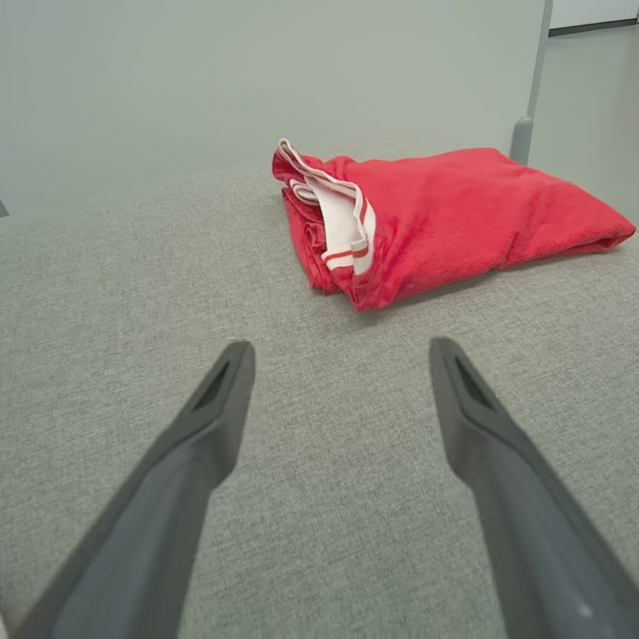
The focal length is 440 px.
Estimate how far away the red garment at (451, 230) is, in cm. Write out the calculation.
Real size ≈ 22.6 cm
Opposite edges: (290, 223), (626, 238)
Size in the image = √((626 − 290)² + (238 − 223)²) = 336 px
Distance from the camera = focal length × real size / size in the image = 440 × 22.6 / 336 = 29.6 cm
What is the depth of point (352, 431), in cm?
19.9
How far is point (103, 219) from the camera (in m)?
0.368
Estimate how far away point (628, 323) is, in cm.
24.1
